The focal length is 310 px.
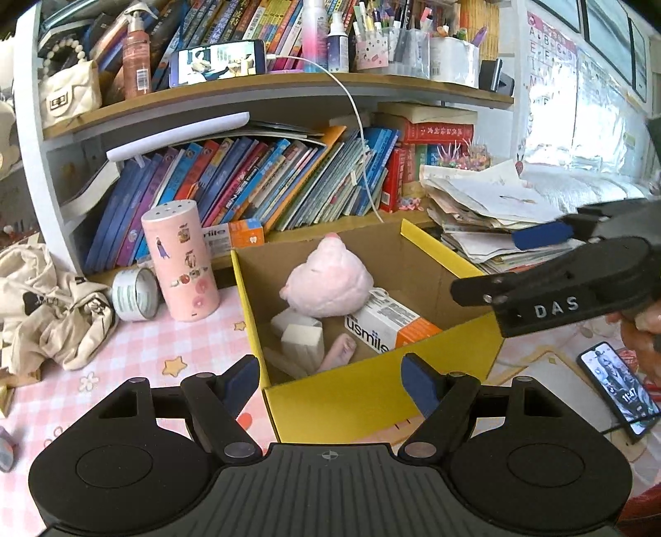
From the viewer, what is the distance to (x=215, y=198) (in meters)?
0.512

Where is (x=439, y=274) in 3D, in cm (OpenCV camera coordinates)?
(13.5, -1.4, 37.1)

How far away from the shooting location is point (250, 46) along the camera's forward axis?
1.233ft

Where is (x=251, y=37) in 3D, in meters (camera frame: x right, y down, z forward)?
(-0.135, -0.417, 0.382)

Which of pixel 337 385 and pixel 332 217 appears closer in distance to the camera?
pixel 337 385

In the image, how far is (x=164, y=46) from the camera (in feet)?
1.111

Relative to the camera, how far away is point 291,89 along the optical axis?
475 mm

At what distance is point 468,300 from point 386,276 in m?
0.288

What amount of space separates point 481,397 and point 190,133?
0.444m

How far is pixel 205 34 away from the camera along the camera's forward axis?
353mm

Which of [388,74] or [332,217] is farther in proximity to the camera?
[332,217]

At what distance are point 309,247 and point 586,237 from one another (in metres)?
0.315

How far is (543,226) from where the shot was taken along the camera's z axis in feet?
0.676

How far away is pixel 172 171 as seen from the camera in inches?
17.97

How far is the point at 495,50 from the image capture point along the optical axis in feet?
1.613

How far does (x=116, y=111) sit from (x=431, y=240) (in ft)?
1.583

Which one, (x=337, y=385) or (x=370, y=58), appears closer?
(x=337, y=385)

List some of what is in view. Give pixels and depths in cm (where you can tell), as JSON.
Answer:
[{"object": "phone", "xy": [618, 388]}, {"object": "pink checked mat", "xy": [124, 363], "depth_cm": 35.3}, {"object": "box", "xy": [372, 396], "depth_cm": 23.9}, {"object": "toothpaste carton", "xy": [388, 324], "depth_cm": 33.7}, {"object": "pink plush", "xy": [329, 283], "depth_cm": 32.1}, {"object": "tape roll", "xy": [134, 293], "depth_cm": 38.4}]
